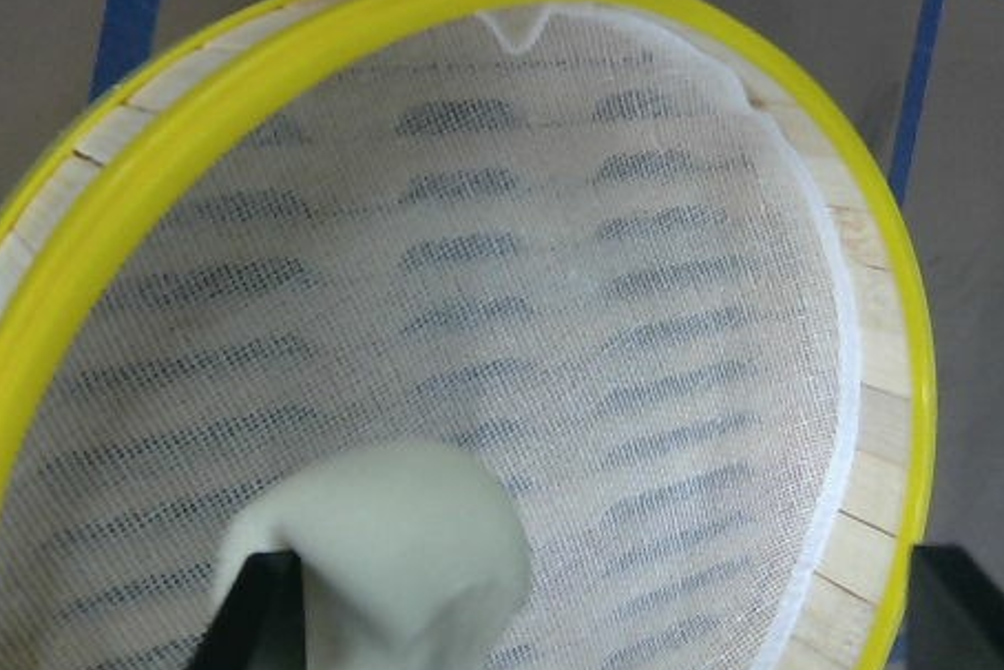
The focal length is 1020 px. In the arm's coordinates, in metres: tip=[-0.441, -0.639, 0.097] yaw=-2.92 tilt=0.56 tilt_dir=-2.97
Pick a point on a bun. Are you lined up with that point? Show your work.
Bun: pixel (390, 569)
Going straight down, the gripper lands at: (480, 493)
Gap right in the picture: about -0.025 m
Gap up in the picture: about -0.003 m
Picture right, in the arm's axes = (cos(yaw), sin(yaw)) = (cos(-2.92), sin(-2.92)) = (-0.976, -0.220)
Picture up, in the arm's axes = (-sin(yaw), cos(yaw)) = (0.220, -0.976)
Move = gap right * picture right + gap up * picture up = -0.025 * (-0.976, -0.220) + (-0.003) * (0.220, -0.976) = (0.024, 0.008) m
Target = tip + move = (-0.441, -0.639) + (0.024, 0.008) = (-0.417, -0.631) m
Length of the move = sqrt(0.024^2 + 0.008^2) = 0.025 m
Lined up (within 0.02 m)? 0.025 >= 0.02, so no
